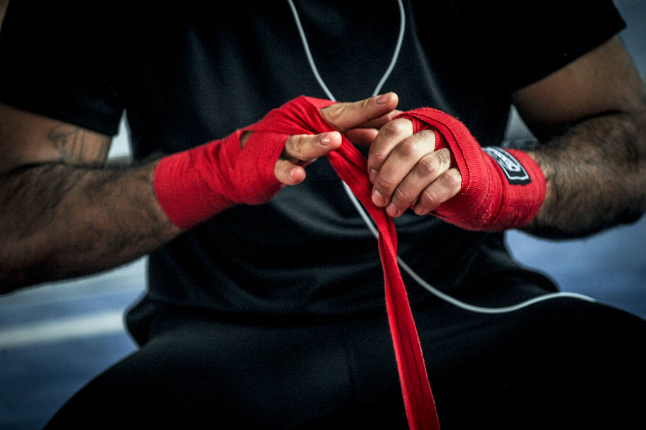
### please estimate depth for the red hand wrap located at (484,177)
[mm]
426

### Work out how far the spot at pixel (402,69) is from the camera's viewpoint. [mm]
587

### How far does the spot at pixel (498,205) lie from the point of view of this shot (mm)?
451

### Distance of the red hand wrap located at (484,177) relative to the spot at pixel (498,205) (mm)?
38

